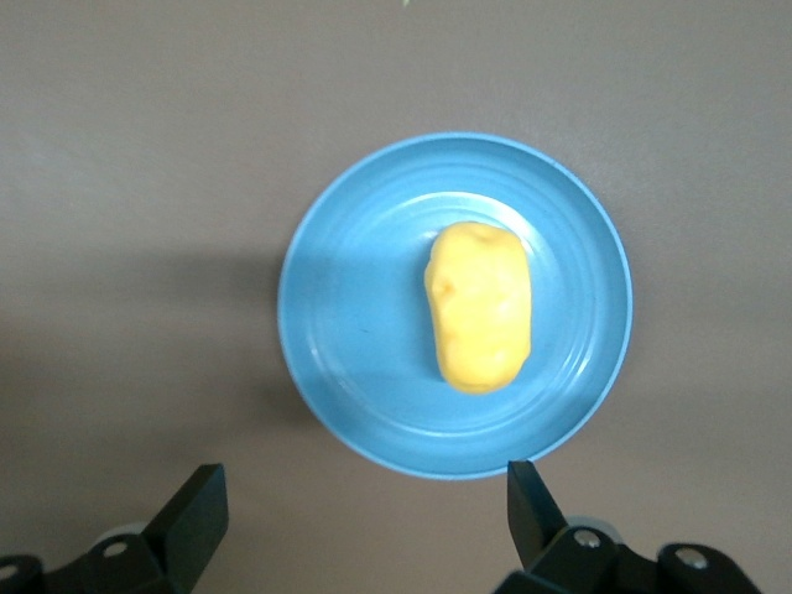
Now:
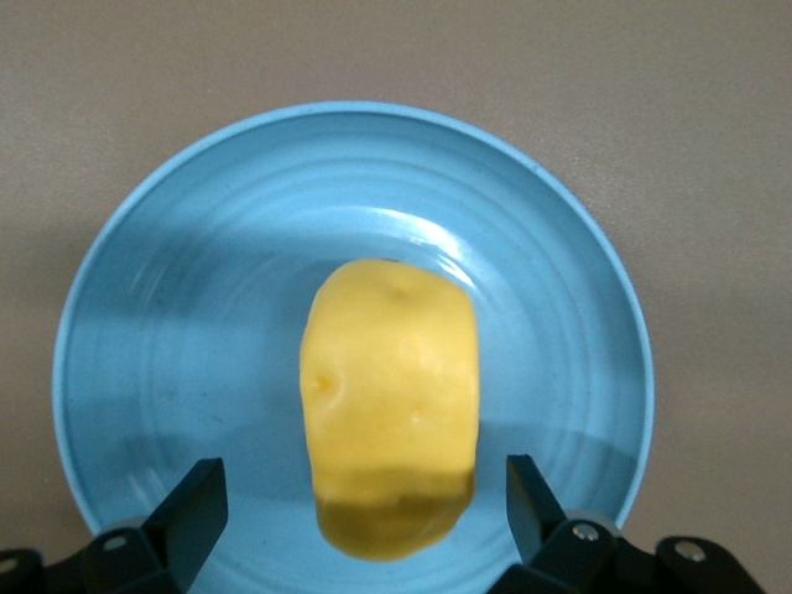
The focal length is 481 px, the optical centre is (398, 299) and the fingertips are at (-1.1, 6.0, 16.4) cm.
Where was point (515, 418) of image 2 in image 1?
[550, 318]
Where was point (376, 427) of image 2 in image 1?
[479, 309]
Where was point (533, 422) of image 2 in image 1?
[561, 320]
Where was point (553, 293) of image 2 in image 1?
[568, 238]
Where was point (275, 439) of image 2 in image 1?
[403, 338]
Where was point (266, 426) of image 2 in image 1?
[395, 333]
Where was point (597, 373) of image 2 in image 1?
[598, 285]
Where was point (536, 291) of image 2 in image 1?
[558, 237]
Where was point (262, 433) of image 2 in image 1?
[395, 335]
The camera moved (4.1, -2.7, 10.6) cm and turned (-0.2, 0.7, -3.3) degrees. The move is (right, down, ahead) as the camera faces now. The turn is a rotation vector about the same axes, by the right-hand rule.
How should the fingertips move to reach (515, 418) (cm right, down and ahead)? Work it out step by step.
Same point in image 1: (550, 318)
Lens distortion: small
With the camera's turn undone = (550, 318) rotated by (0.2, -0.7, 3.3) degrees = (542, 325)
Disparity in y = 325 − 418 = -93 px
Pixels from centre = 325 − 299 = 26 px
Depth = (focal length × move down − pixels from centre × move ahead) ÷ disparity = (481 × (-2.7) − 26 × 10.6) ÷ (-93) = (-1298.7 − 275.6) ÷ (-93) = -1574.3 ÷ (-93) = 16.9 cm
Right of the camera = (x − centre x) × depth ÷ focal length = (515 − 398) × 16.9 ÷ 481 = 4.1 cm
Down from the camera = (y − centre y) × depth ÷ focal length = (418 − 299) × 16.9 ÷ 481 = 4.2 cm
From the fingertips = (right, down, depth) − fingertips = (4.1, 4.2, 16.9) − (-1.1, 6.0, 16.4) = (5.2, -1.8, 0.5) cm
Would the fingertips close on that exact spot? no
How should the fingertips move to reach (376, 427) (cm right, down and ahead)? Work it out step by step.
Same point in image 1: (479, 309)
Lens distortion: small
With the camera's turn undone = (479, 309) rotated by (0.2, -0.7, 3.3) degrees = (472, 312)
Disparity in y = 312 − 427 = -115 px
Pixels from centre = 312 − 299 = 13 px
Depth = (focal length × move down − pixels from centre × move ahead) ÷ disparity = (481 × (-2.7) − 13 × 10.6) ÷ (-115) = (-1298.7 − 137.8) ÷ (-115) = -1436.5 ÷ (-115) = 12.5 cm
Right of the camera = (x − centre x) × depth ÷ focal length = (376 − 398) × 12.5 ÷ 481 = -0.6 cm
Down from the camera = (y − centre y) × depth ÷ focal length = (427 − 299) × 12.5 ÷ 481 = 3.3 cm
From the fingertips = (right, down, depth) − fingertips = (-0.6, 3.3, 12.5) − (-1.1, 6.0, 16.4) = (0.5, -2.7, -3.9) cm
Would the fingertips close on that exact spot? no
